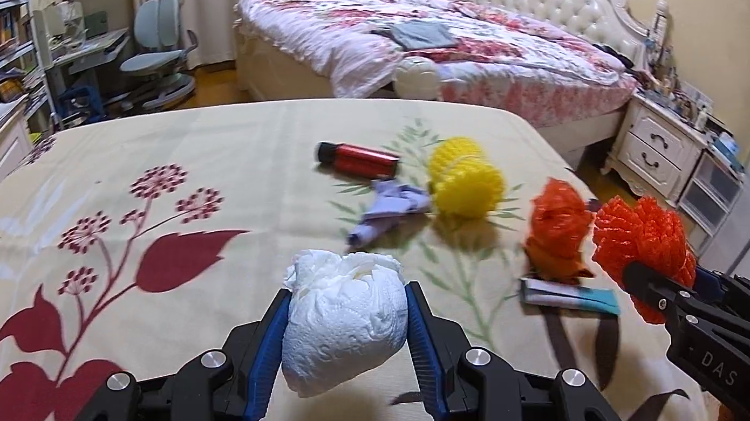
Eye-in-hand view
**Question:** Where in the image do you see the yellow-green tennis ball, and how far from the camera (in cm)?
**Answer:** not found

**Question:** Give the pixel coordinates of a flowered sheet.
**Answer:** column 128, row 186

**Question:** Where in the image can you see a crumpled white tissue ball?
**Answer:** column 346, row 326

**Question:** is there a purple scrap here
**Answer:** yes

